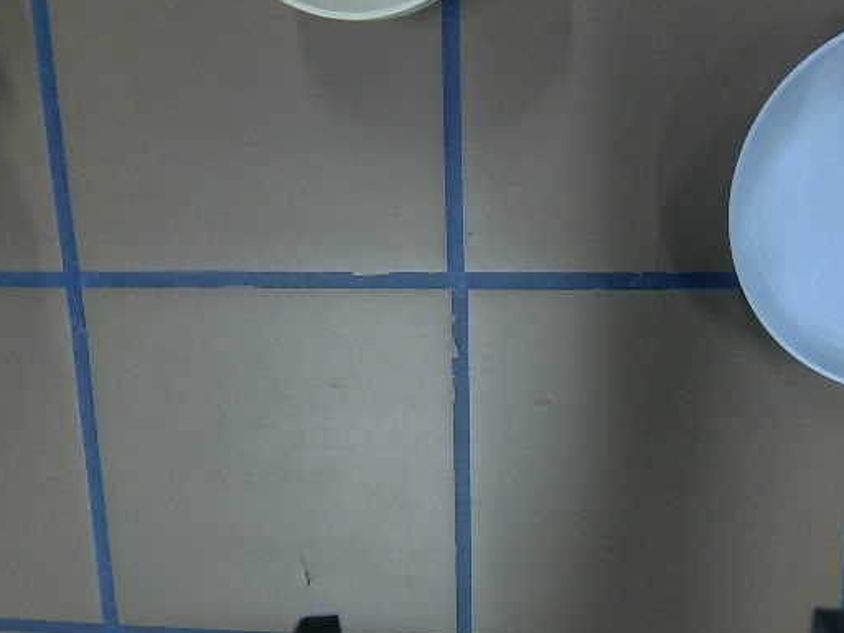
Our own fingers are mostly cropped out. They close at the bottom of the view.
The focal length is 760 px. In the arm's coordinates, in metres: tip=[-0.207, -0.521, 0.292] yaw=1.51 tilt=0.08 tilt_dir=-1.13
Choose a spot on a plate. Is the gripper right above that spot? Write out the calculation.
Plate: at (839, 170)
Spot straight below the gripper: (573, 372)
Error right in the picture ≈ 0.148 m
Error up in the picture ≈ 0.114 m
Picture right, in the arm's axes = (cos(yaw), sin(yaw)) = (cos(1.51), sin(1.51)) = (0.061, 0.998)
Picture up, in the arm's axes = (-sin(yaw), cos(yaw)) = (-0.998, 0.061)
Move = error right × picture right + error up × picture up = 0.148 × (0.061, 0.998) + 0.114 × (-0.998, 0.061) = (-0.105, 0.155) m
Target = tip + move = (-0.207, -0.521) + (-0.105, 0.155) = (-0.312, -0.366) m
Distance to move = √((-0.105)² + 0.155²) = 0.187 m
Lined up (within 0.02 m)? 0.187 ≥ 0.02, so no
